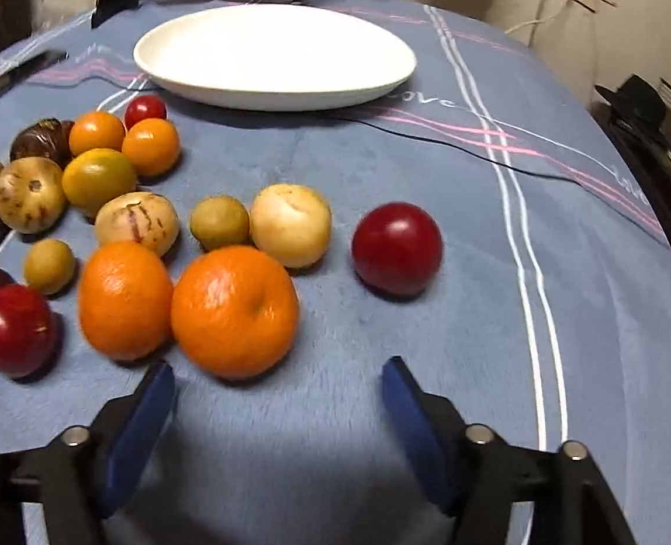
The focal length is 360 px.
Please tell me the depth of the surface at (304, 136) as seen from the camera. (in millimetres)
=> 224 millimetres
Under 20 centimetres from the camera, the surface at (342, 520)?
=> yes
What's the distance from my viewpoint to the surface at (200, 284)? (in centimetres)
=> 10.7 centimetres
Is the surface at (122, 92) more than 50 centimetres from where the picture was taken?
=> no
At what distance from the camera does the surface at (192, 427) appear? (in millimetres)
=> 113 millimetres
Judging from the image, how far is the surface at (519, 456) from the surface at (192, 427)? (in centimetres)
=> 10.6 centimetres
